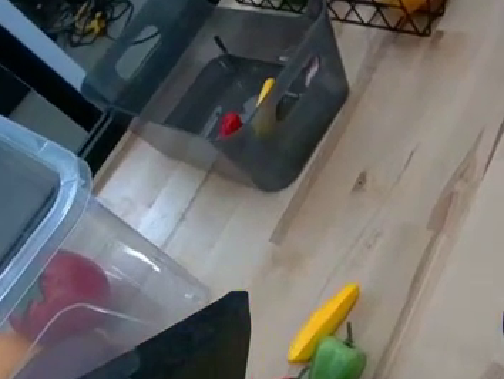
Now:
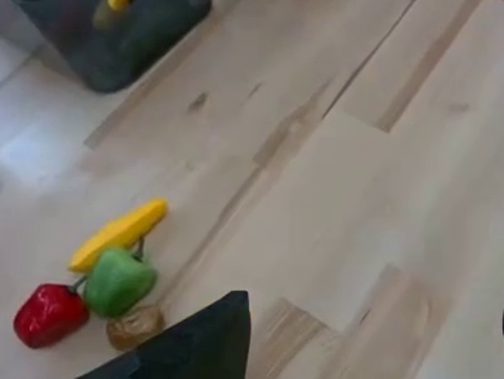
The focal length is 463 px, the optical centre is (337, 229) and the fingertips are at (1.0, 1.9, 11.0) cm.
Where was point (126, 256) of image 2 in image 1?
[340, 344]
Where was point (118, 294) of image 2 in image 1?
out of view
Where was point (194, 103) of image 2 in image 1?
[357, 183]
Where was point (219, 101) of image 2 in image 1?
[380, 177]
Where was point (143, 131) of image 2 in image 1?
[318, 219]
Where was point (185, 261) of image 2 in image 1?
[388, 339]
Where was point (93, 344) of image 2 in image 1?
out of view
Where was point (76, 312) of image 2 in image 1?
out of view
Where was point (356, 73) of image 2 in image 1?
out of view
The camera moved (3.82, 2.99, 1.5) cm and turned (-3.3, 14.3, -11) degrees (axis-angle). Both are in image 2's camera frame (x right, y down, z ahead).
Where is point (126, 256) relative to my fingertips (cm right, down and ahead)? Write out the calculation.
In image 1: (340, 344)
Lens distortion: small
Corrected for the turn = (340, 344) rotated by (3.3, -14.3, 11) degrees = (203, 307)
Disparity in x = 203 - 126 = 77 px
Pixels from centre = 203 - 337 = -134 px
Depth = (focal length × move right - pixels from centre × move ahead) / disparity = (463 × 3.82 - (-134) × 1.5) / 77 = (1768.66 - (-201)) / 77 = 1969.66 / 77 = 25.6 cm
Right of the camera = (x - centre x) × depth / focal length = (126 - 337) × 25.6 / 463 = -11.7 cm
Down from the camera = (y - centre y) × depth / focal length = (256 - 229) × 25.6 / 463 = 1.5 cm
From the fingertips = (right, down, depth) - fingertips = (-11.7, 1.5, 25.6) - (1.0, 1.9, 11.0) = (-12.7, -0.4, 14.6) cm
Between the fingers? no
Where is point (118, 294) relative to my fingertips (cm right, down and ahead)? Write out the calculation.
In image 1: out of view, so can't triangulate
Estimated depth ≈ 24.3 cm
Right of the camera = (x - centre x) × depth / focal length = (118 - 337) × 24.3 / 463 = -11.5 cm
Down from the camera = (y - centre y) × depth / focal length = (294 - 229) × 24.3 / 463 = 3.4 cm
From the fingertips = (right, down, depth) - fingertips = (-11.5, 3.4, 24.3) - (1.0, 1.9, 11.0) = (-12.5, 1.5, 13.3) cm
Between the fingers? no
